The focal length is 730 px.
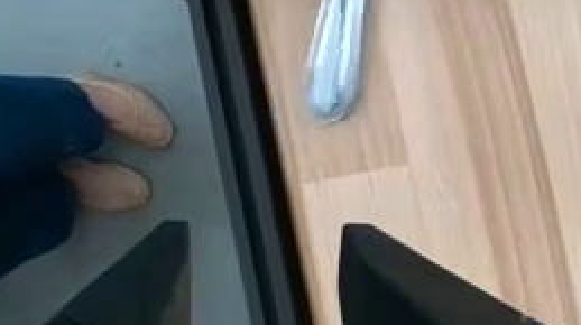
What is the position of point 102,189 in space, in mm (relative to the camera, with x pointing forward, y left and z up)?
(1206, 321, -45)

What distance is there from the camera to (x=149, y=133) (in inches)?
47.46

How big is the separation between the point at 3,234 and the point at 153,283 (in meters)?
0.991

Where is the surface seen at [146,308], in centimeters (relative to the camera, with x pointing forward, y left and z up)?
(7.2, 1.5, -1.5)

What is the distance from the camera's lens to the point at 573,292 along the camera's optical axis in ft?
0.890

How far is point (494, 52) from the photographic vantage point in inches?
10.80

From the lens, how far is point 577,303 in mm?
271

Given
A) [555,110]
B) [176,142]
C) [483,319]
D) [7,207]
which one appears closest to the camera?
[483,319]

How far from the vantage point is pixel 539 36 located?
0.269 m

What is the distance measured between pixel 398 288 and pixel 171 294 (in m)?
0.024

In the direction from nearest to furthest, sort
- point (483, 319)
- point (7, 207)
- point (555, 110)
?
point (483, 319) < point (555, 110) < point (7, 207)

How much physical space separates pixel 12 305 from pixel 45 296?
0.284 feet

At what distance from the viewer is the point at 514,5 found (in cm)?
27.1

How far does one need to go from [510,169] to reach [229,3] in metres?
0.129

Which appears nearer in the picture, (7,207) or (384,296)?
(384,296)

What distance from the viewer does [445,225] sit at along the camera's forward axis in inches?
11.21

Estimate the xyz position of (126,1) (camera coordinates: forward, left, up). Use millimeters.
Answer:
(1236, 288, 282)

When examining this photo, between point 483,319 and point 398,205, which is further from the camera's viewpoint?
point 398,205

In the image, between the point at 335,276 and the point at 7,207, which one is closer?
the point at 335,276

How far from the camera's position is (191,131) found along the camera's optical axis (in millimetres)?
1208

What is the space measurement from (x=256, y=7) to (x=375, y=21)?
0.169 ft

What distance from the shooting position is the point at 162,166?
1231 millimetres

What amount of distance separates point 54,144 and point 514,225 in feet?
2.884
